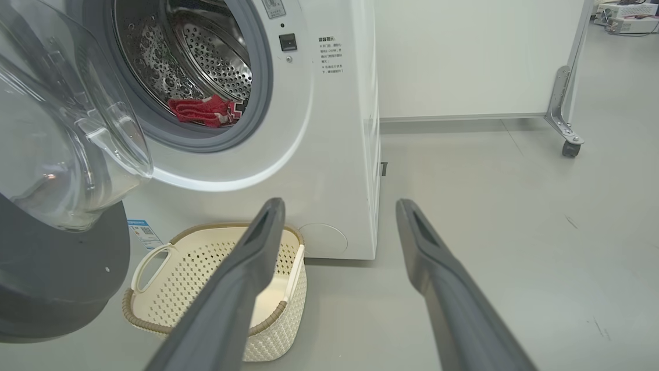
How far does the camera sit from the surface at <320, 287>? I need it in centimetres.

Estimated at 58.3 cm.

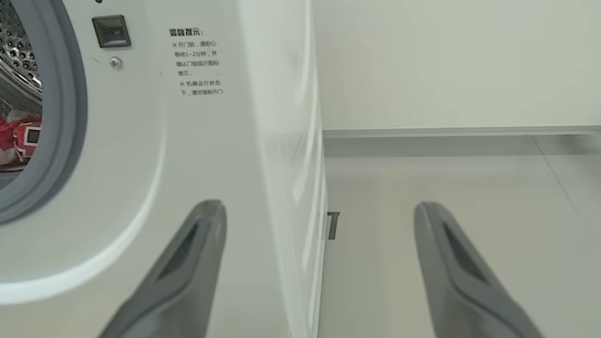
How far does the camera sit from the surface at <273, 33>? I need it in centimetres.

Estimated at 37.7 cm.

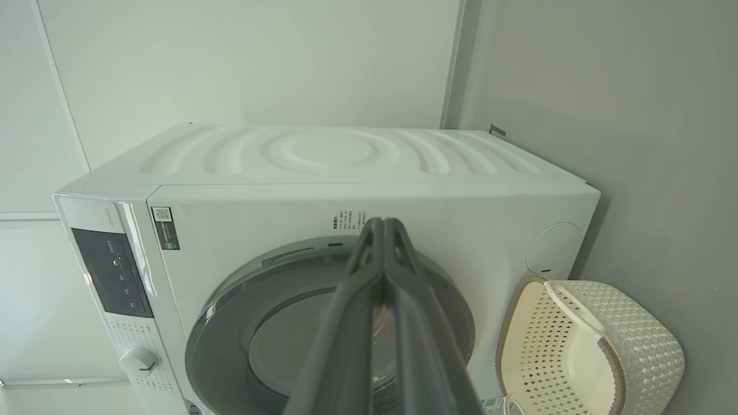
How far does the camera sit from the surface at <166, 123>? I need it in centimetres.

Estimated at 88.2 cm.

